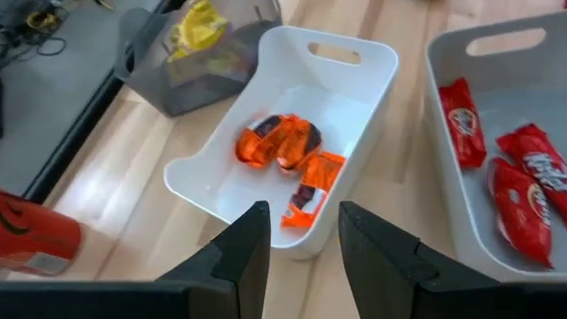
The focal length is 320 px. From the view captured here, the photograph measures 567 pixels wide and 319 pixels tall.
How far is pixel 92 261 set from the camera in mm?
335

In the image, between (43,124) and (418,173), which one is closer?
(418,173)

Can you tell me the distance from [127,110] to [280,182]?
0.849 ft

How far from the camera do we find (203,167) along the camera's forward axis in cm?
30.6

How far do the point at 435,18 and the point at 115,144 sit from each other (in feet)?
1.408

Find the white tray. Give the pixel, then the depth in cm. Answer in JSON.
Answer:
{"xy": [357, 80], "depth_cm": 32.4}

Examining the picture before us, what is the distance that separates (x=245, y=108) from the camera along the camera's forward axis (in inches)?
12.96

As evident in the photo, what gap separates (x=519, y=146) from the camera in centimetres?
27.1

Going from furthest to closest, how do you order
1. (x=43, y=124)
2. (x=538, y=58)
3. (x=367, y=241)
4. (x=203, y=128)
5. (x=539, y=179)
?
(x=43, y=124), (x=203, y=128), (x=538, y=58), (x=539, y=179), (x=367, y=241)

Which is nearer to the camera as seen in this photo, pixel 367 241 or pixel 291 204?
pixel 367 241

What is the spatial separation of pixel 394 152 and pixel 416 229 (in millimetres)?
77

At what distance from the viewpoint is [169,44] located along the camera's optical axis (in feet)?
1.504

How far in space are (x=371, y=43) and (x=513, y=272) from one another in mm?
198

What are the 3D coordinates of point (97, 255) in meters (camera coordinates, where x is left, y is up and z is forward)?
(0.200, -0.102, 0.337)

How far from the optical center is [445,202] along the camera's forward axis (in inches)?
10.72

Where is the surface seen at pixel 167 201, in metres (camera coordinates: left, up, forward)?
(0.127, -0.046, 0.348)

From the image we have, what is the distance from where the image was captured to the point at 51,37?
235.1cm

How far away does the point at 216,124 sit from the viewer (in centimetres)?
38.6
